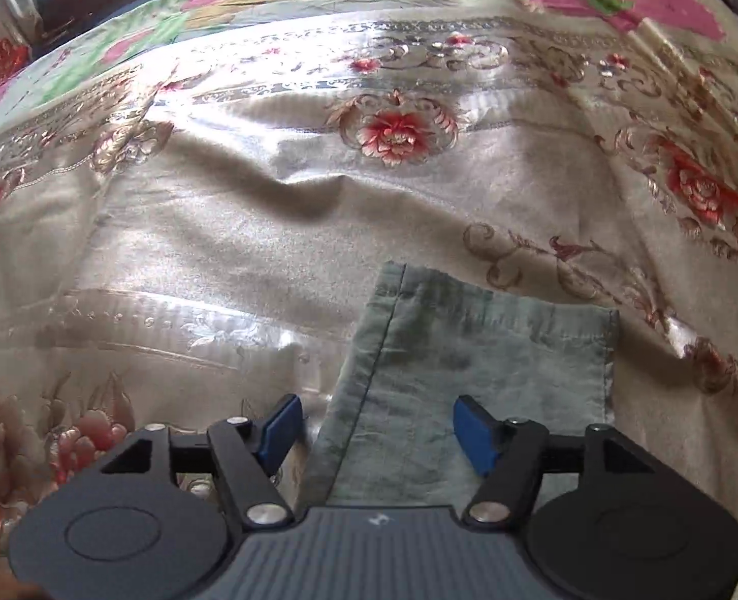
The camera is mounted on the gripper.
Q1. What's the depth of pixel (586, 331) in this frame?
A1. Around 165 mm

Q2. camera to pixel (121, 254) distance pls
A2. Around 186 mm

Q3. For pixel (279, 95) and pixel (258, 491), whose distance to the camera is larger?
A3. Pixel (279, 95)

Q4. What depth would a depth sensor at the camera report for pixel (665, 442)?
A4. Around 134 mm

